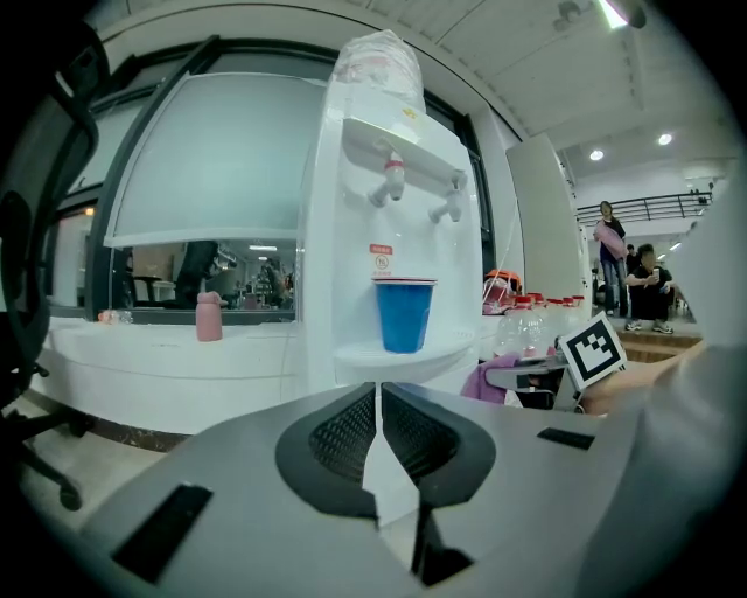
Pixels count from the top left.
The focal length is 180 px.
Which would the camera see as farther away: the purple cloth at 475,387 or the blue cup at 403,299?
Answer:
the purple cloth
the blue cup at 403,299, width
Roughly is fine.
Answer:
roughly 50 mm
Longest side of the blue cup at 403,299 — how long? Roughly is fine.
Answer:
roughly 76 mm
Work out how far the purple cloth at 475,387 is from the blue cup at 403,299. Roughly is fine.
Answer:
roughly 216 mm
